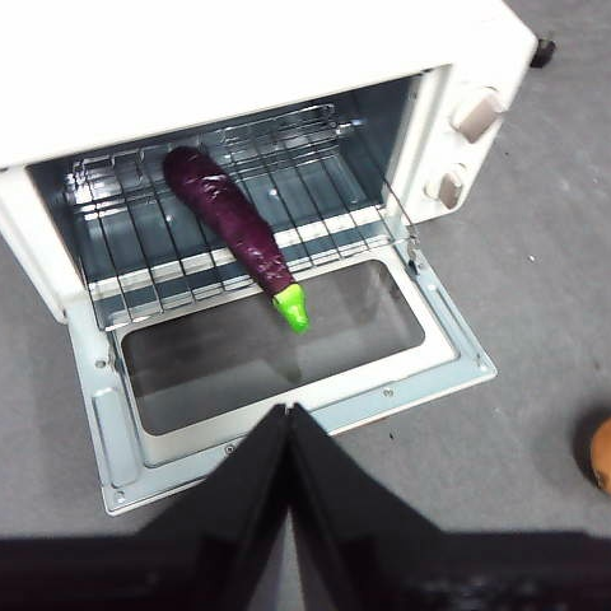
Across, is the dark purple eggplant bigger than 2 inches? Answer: No.
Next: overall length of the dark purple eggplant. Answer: 6.0 inches.
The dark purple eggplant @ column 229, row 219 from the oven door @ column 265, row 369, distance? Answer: 5.4 inches.
